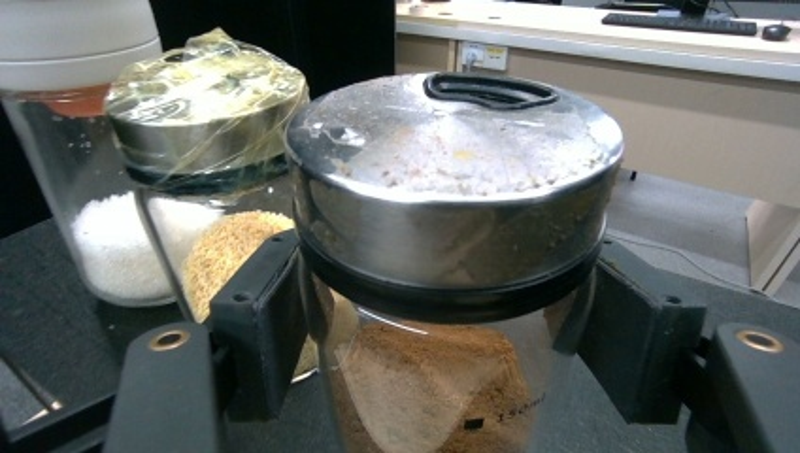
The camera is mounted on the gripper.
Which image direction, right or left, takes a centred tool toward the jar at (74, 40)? left
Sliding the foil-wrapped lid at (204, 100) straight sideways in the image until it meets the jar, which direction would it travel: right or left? left
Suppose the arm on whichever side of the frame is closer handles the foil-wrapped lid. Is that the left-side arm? yes
